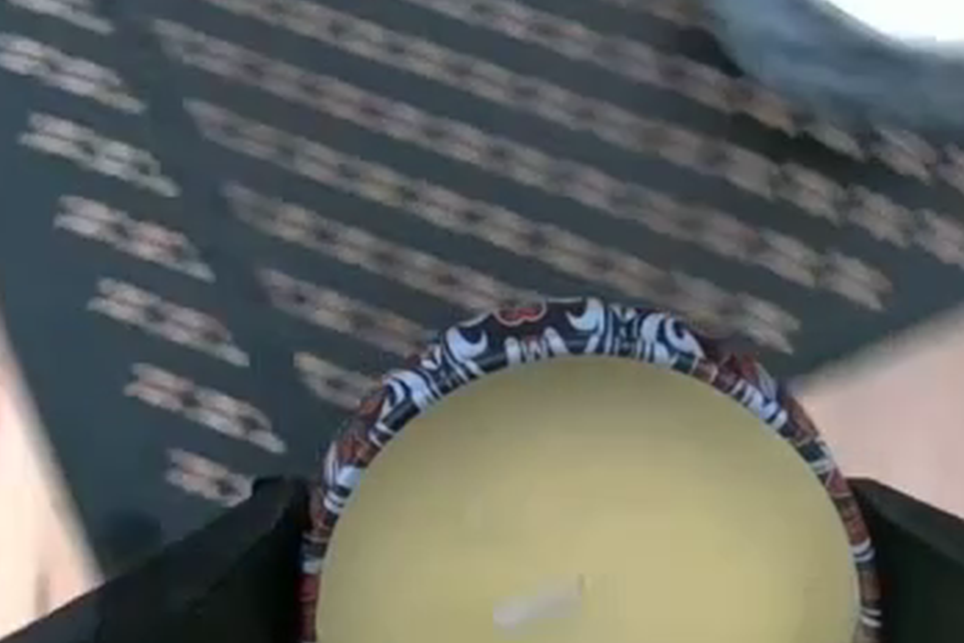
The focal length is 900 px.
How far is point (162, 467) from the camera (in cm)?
15.2
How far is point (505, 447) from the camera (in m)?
0.090
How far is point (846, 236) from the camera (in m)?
0.145
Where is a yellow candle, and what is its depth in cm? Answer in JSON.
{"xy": [588, 611], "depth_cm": 9.3}
